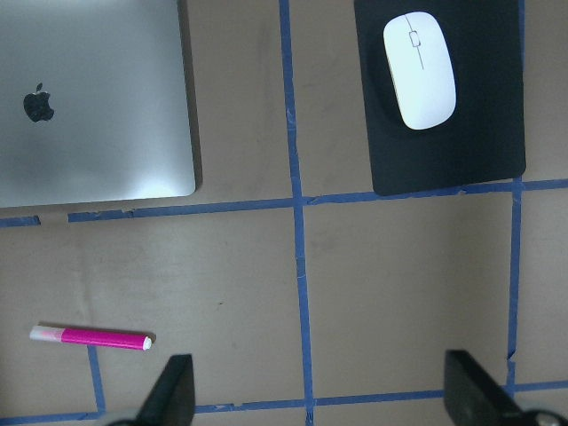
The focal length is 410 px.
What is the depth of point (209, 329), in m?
0.470
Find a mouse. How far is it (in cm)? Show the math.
Position in the image: (419, 59)
Opposite edges: (391, 77), (451, 62)
Span in pixels = √((451 − 391)² + (77 − 62)²) = 62 px
Actual span ≈ 5.9 cm
Depth = focal length × actual span ÷ span in pixels = 410 × 5.9 ÷ 62 = 39.0 cm
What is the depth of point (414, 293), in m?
0.464
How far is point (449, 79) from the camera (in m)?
0.401
